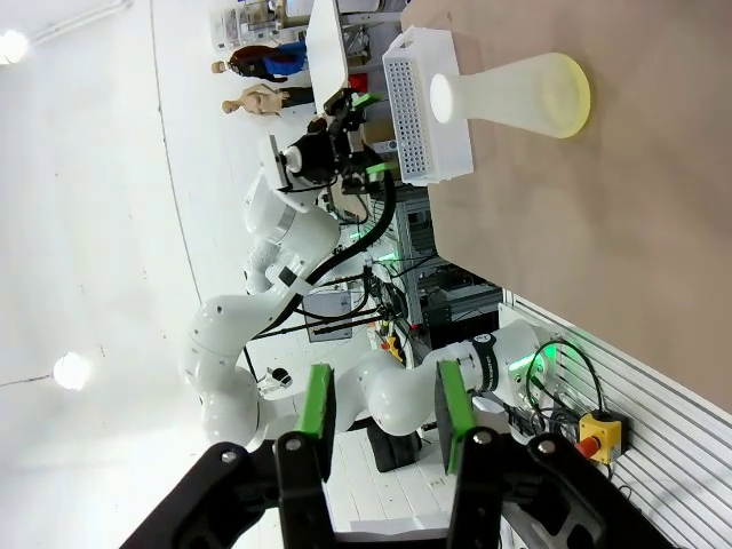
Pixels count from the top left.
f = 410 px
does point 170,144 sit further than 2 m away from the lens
yes

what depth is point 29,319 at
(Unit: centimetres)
378.6 cm

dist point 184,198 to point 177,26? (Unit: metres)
1.964 m

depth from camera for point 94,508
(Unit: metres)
2.555 m

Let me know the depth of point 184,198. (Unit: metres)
4.124 m

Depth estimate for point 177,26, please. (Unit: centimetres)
359.5 cm

